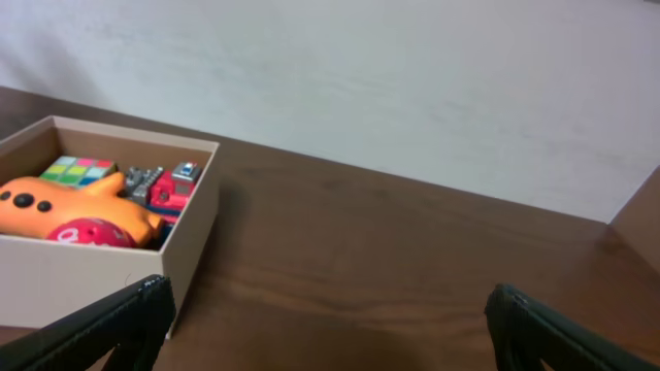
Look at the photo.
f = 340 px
lateral offset of the yellow toy from the gripper fingers?
Left by 24.5 centimetres.
what sideways move puts the gripper in line with the red ball?
Left by 18.4 centimetres.
From this vantage point, how far off is the red ball?
25.4 centimetres.
If the hand keeps moving straight where it points, how far until the fingertips are level with the yellow toy?
17.8 centimetres.
